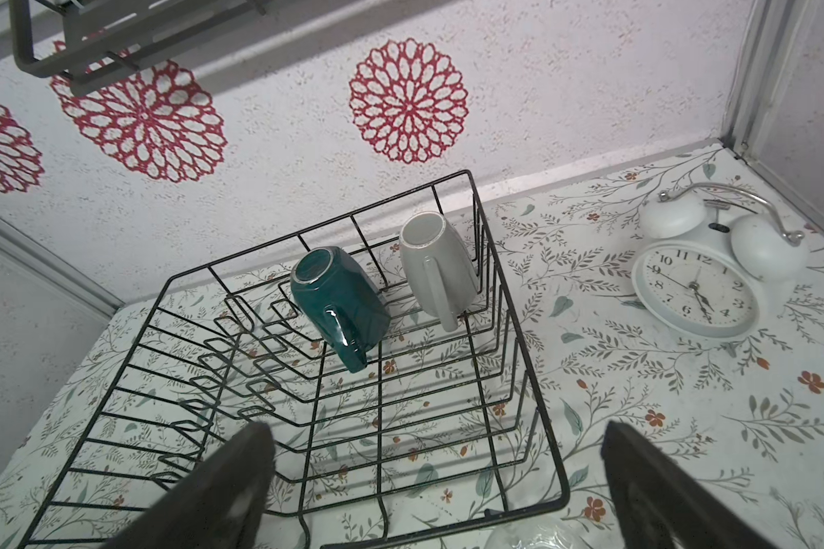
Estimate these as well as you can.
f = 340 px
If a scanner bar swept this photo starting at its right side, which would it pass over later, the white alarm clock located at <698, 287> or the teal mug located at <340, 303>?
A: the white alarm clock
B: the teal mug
B: the teal mug
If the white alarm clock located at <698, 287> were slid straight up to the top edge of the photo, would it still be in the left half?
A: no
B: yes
A: no
